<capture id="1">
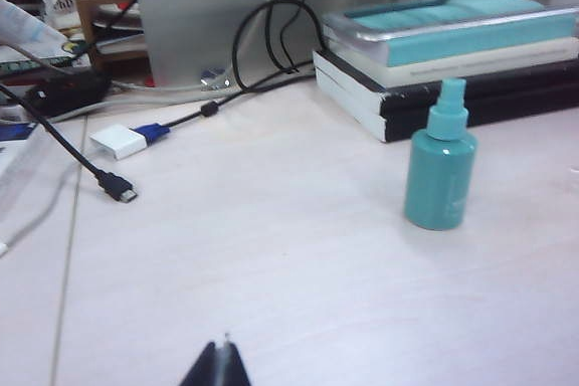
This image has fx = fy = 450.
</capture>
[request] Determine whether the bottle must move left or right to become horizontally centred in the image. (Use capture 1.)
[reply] Left.
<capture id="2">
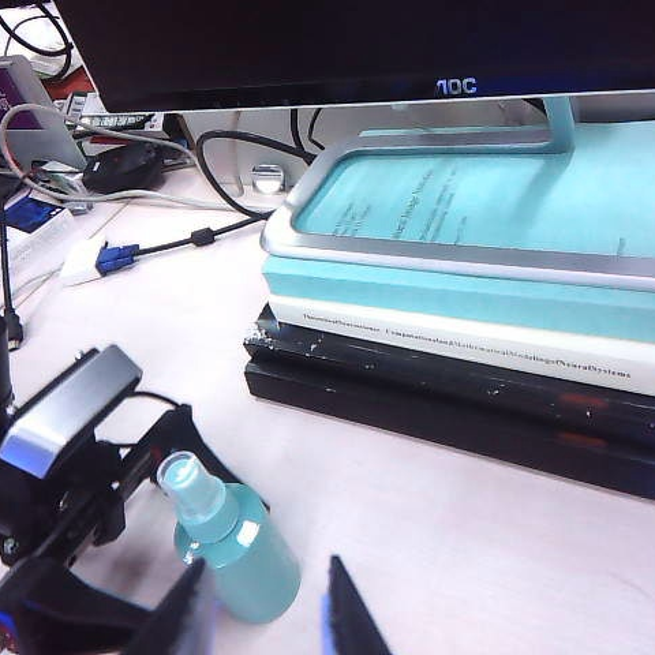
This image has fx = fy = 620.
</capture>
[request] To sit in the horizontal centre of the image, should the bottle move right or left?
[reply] Right.
